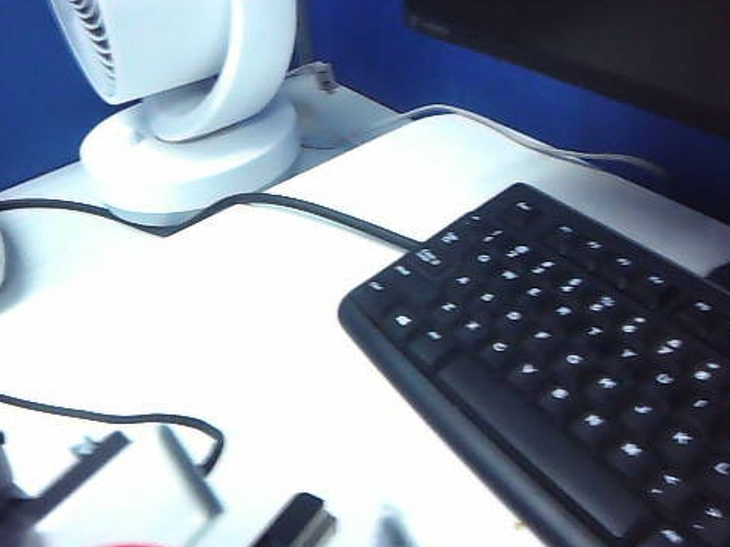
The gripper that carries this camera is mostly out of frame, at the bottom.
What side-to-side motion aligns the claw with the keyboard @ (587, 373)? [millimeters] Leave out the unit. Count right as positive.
151

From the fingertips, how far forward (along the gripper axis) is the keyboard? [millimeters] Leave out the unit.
196

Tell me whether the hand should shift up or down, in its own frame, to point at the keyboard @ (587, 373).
down

